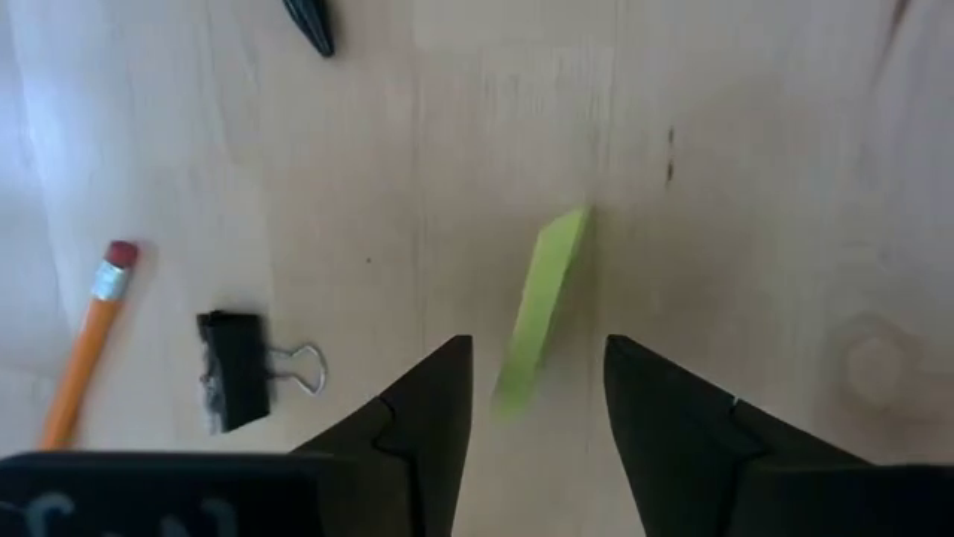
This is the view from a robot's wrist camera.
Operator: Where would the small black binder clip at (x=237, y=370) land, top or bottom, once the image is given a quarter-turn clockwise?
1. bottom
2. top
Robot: 2
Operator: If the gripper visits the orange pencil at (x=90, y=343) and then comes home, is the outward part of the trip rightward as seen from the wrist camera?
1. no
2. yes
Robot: 1
